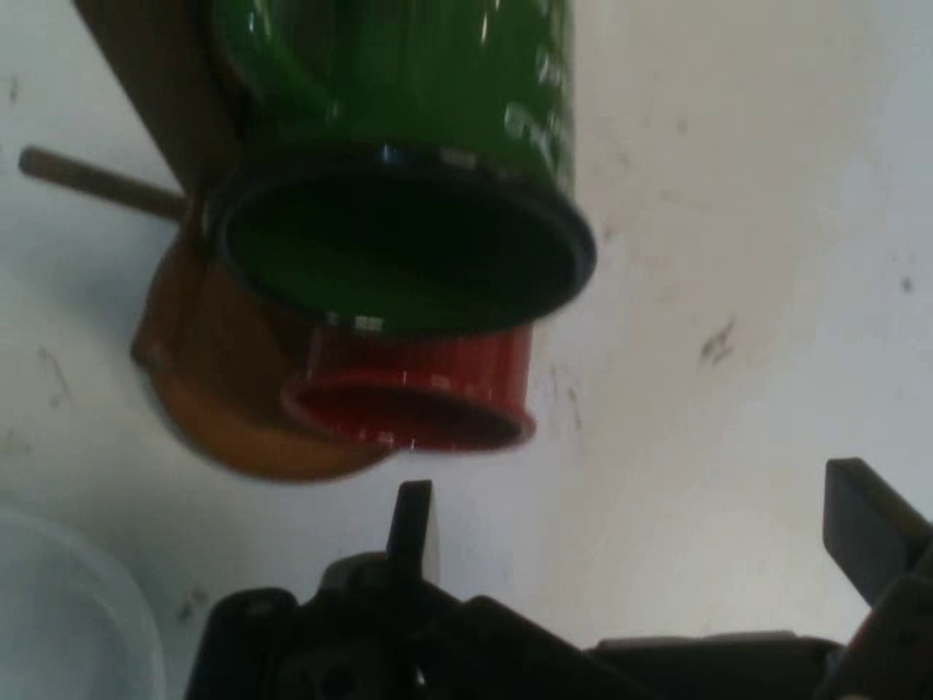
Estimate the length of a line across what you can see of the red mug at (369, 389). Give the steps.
Actual size: about 8.6 cm
Edges: (285, 389), (525, 389)
Apparent size = 525 - 285 = 240 px
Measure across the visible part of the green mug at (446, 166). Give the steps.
Actual size: about 7.0 cm
Edges: (241, 166), (572, 166)
Apparent size = 572 - 241 = 331 px
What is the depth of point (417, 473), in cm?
40.2
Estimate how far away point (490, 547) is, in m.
0.396
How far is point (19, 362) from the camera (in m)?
0.409
